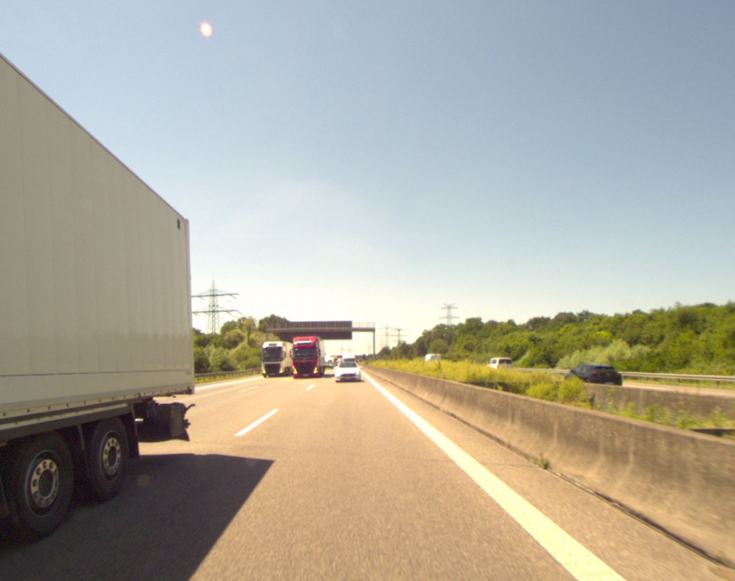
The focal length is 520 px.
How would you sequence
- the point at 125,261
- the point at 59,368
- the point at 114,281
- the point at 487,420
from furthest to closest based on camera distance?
1. the point at 487,420
2. the point at 125,261
3. the point at 114,281
4. the point at 59,368

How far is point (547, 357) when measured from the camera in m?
71.4

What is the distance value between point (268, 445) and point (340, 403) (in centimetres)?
937

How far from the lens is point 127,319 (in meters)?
6.28

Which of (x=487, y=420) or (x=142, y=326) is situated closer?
(x=142, y=326)

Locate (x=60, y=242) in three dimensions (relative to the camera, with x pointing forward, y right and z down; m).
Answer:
(4.92, -2.94, -0.44)

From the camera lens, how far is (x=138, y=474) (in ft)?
24.4

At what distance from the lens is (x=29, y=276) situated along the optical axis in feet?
14.4

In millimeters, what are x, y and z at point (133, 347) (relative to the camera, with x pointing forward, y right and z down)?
(6325, -2955, 714)

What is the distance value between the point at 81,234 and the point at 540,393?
11898 mm

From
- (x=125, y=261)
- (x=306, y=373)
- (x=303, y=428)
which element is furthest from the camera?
(x=306, y=373)

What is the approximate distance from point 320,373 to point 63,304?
44106 millimetres

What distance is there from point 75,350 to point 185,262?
12.8ft

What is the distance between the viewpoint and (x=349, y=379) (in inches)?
1407

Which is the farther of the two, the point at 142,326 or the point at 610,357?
the point at 610,357

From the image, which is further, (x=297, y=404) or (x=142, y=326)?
(x=297, y=404)

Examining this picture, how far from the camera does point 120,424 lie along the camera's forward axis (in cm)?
582

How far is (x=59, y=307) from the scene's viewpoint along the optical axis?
4.81m

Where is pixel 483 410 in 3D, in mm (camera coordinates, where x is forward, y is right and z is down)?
(10471, 2344, 2479)

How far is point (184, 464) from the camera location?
320 inches

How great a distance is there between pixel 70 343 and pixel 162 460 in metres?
4.51

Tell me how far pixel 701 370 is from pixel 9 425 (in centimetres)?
4690

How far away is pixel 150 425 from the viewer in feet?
23.6
